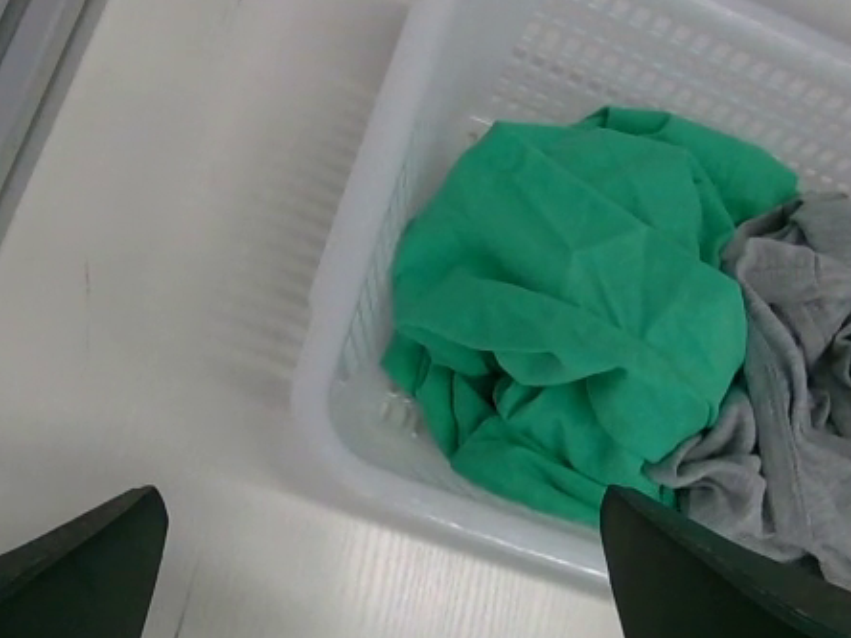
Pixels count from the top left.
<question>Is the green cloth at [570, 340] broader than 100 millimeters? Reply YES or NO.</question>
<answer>YES.</answer>
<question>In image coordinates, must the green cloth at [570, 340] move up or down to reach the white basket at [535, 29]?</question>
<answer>up</answer>
